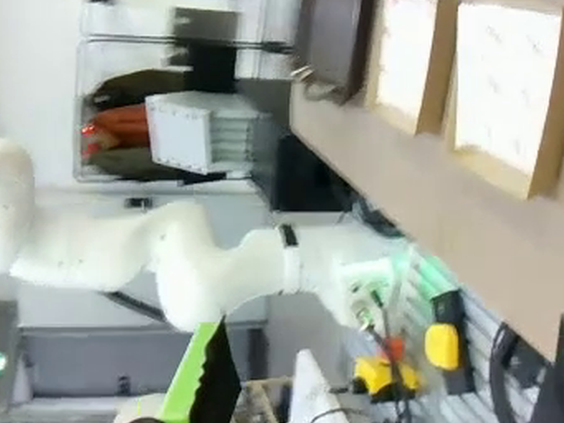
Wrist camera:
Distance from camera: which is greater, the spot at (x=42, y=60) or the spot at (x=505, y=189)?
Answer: The spot at (x=42, y=60).
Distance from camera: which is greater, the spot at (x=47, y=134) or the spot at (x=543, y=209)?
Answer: The spot at (x=47, y=134).
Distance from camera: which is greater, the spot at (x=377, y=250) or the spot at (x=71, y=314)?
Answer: The spot at (x=71, y=314).
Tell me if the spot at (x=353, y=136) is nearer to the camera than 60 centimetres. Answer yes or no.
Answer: No.
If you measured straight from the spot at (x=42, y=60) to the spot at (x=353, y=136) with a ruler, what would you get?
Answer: 367.1 centimetres.
